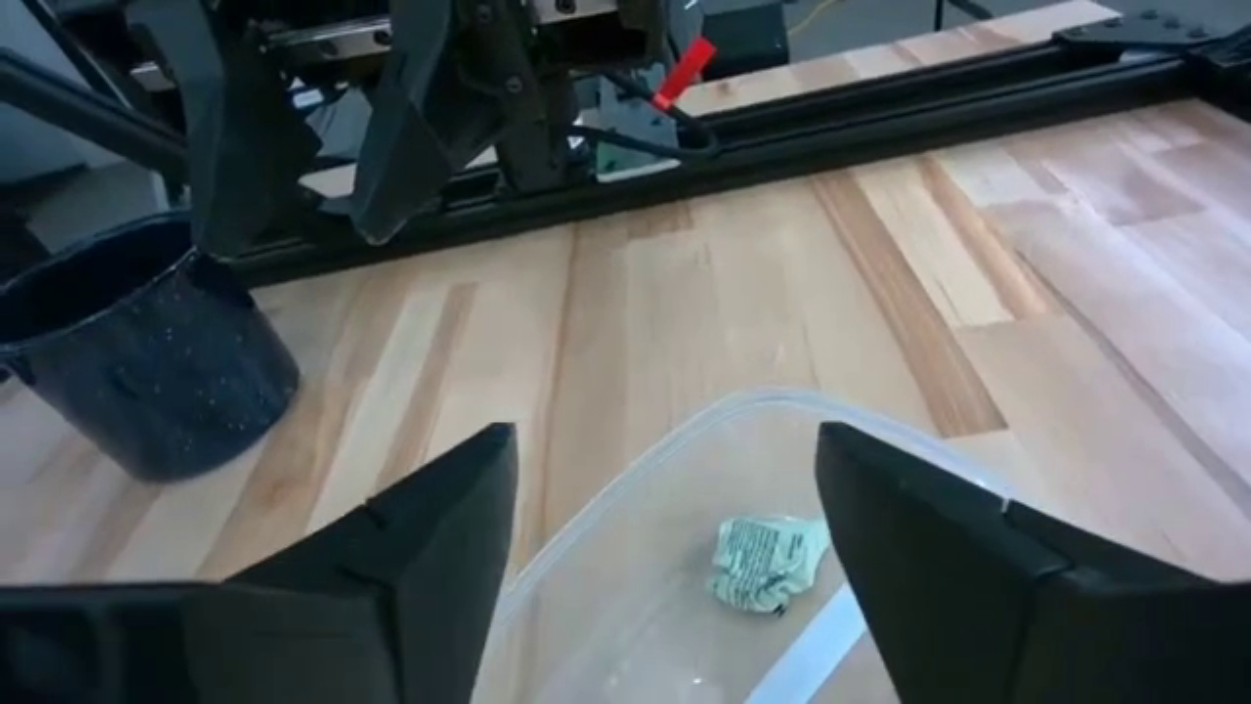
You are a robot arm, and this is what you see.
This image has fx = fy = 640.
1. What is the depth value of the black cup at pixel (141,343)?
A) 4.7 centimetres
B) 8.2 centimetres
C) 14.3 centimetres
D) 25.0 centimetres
D
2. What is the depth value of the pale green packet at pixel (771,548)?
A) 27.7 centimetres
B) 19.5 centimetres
B
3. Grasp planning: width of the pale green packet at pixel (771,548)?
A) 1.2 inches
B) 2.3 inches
A
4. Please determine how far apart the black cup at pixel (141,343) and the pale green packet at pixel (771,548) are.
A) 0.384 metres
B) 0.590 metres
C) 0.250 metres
C
